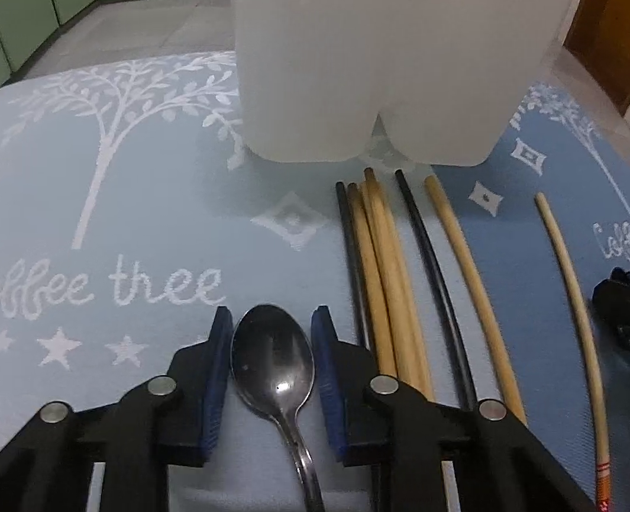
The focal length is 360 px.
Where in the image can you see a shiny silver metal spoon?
column 275, row 366

